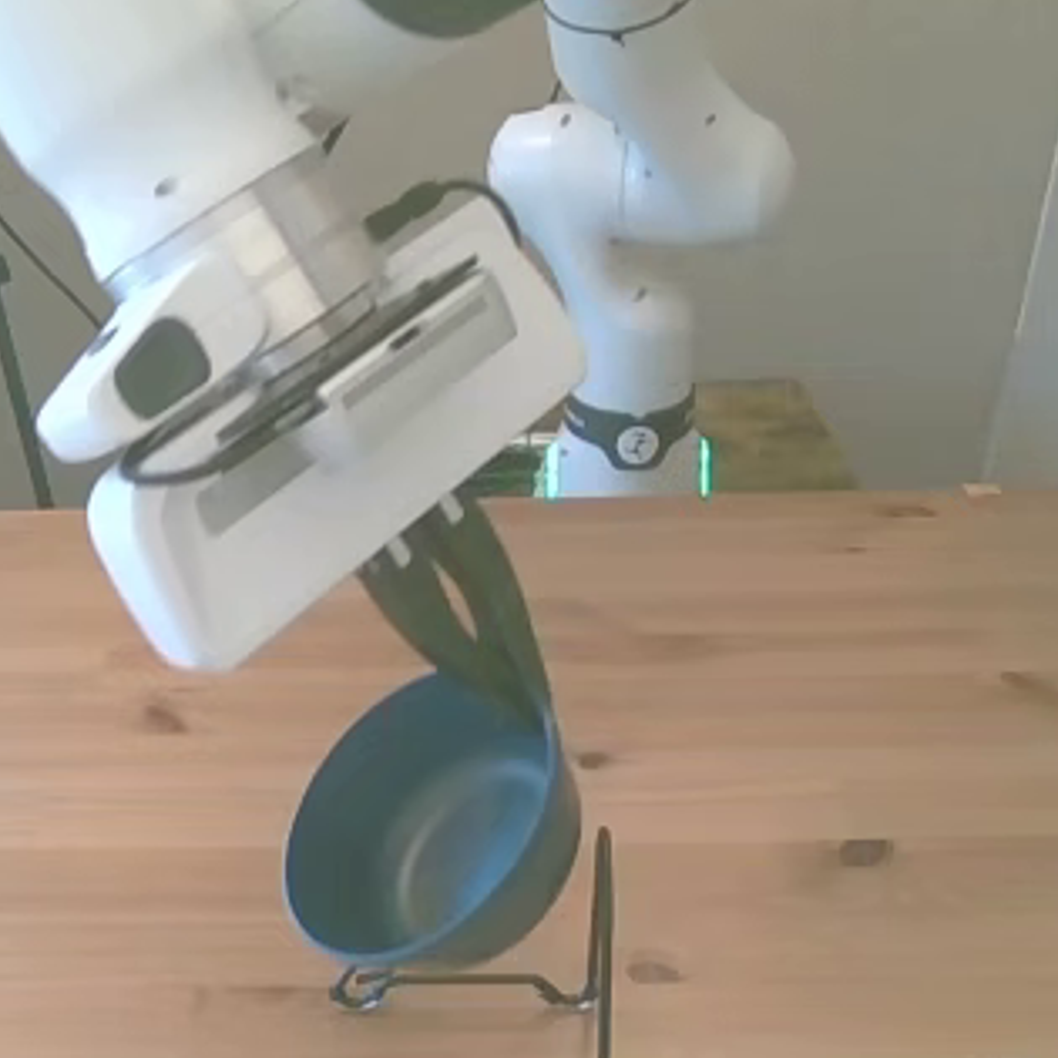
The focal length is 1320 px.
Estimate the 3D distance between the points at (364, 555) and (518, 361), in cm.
9.5
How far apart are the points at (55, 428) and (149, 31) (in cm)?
12.4
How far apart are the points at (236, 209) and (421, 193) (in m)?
0.100
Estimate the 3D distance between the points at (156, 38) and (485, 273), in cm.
14.3
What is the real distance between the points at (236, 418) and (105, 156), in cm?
8.8
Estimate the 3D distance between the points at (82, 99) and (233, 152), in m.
0.046
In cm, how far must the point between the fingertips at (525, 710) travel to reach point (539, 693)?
1.3
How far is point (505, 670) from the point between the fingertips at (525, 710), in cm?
2.6
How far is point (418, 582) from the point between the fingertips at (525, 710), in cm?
7.4
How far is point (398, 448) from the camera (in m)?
0.463
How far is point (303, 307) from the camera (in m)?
0.418
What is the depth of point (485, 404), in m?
0.481
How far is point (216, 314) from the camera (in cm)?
40.9
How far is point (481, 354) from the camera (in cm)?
48.1
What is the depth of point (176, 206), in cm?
40.4
